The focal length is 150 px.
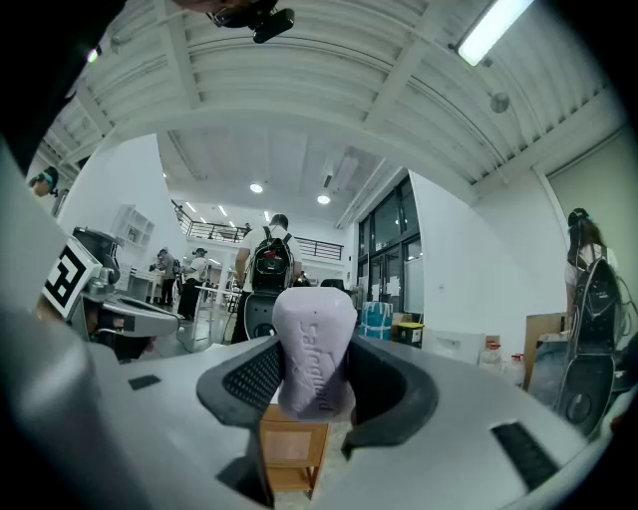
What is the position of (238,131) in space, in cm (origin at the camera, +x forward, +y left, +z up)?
(319.5, 226.9, 360.1)

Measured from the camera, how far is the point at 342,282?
6.317 ft

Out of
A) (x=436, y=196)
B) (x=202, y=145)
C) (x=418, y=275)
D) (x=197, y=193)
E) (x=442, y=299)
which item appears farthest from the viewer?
(x=197, y=193)

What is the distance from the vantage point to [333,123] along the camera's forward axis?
3.503 ft

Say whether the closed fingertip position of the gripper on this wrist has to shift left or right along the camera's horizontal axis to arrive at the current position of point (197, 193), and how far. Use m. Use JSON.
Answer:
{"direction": "left", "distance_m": 5.215}

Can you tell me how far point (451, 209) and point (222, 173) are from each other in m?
6.714

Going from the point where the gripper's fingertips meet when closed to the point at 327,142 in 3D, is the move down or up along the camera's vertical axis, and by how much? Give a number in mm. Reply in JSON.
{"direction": "up", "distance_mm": 3306}

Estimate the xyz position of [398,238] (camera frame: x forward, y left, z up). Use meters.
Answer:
(3.621, -2.035, 0.545)

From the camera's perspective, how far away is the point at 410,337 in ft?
6.751

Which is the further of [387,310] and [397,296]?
[397,296]

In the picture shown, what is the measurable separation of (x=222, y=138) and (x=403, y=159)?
195.30 inches

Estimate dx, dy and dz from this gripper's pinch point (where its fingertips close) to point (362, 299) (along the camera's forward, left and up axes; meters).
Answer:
(4.655, -1.415, -1.251)

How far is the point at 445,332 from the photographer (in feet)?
5.590

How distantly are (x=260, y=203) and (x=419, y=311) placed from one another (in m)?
6.460

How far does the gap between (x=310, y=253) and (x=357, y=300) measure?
267.1 cm

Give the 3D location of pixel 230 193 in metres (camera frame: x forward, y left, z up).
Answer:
(5.380, 3.627, 2.704)

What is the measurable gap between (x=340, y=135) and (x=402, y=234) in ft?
9.928

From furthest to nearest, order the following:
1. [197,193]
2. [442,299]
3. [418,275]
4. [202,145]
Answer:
[197,193] > [202,145] > [418,275] > [442,299]

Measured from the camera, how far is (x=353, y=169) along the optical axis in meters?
4.267

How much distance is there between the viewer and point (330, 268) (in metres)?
6.191

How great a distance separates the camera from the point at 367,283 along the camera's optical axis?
186.46 inches

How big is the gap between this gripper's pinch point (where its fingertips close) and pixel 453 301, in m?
2.669

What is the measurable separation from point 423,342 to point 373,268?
294.6 cm

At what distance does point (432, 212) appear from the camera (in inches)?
93.89

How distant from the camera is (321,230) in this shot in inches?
257.15

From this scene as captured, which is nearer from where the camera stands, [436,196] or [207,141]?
[436,196]

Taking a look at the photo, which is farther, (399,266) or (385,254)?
(385,254)
